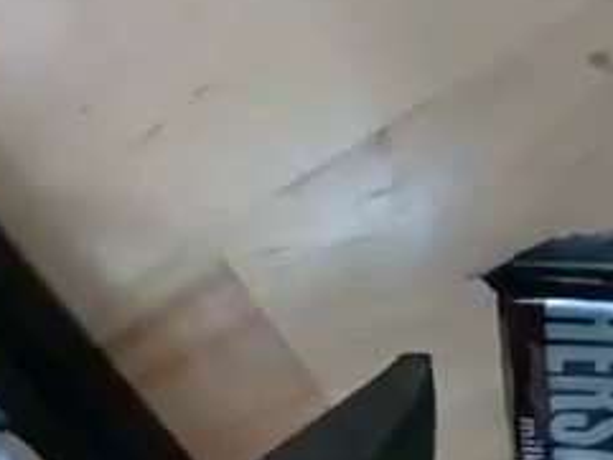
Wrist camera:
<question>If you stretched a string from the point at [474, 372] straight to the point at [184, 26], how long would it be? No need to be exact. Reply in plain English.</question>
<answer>Measured in 3D, the distance from the point at [474, 372] to the point at [184, 26] is 68 millimetres.</answer>
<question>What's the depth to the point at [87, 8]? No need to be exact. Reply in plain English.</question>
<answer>By my estimate, the point at [87, 8] is 132 millimetres from the camera.</answer>
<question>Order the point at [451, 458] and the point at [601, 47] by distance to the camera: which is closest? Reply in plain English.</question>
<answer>Measured from the camera, the closer of the point at [451, 458] and the point at [601, 47] is the point at [601, 47].</answer>
